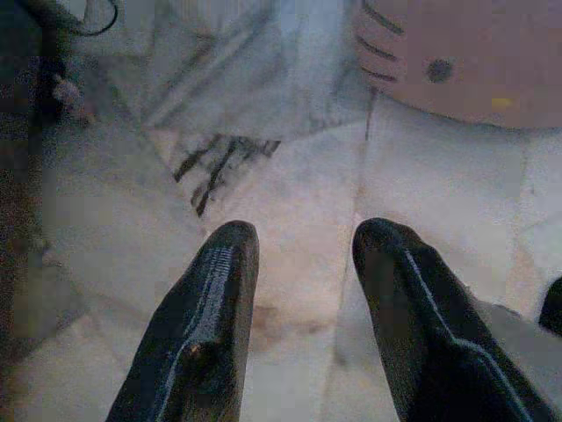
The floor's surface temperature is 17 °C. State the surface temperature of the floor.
17 °C
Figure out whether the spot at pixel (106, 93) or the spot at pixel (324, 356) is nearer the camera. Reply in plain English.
Between the spot at pixel (324, 356) and the spot at pixel (106, 93), the one closer to the camera is the spot at pixel (324, 356).
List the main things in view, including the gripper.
two gripper fingers, pink object, tiled floor
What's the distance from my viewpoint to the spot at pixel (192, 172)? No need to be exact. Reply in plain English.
In this image, the depth of the spot at pixel (192, 172) is roughly 0.67 meters.
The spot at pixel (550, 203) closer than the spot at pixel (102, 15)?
Yes.
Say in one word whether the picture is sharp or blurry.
blurry
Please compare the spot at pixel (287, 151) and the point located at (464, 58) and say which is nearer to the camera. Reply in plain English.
Of the point located at (464, 58) and the spot at pixel (287, 151), the one nearer the lens is the point located at (464, 58).
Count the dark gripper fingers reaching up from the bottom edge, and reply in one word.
two
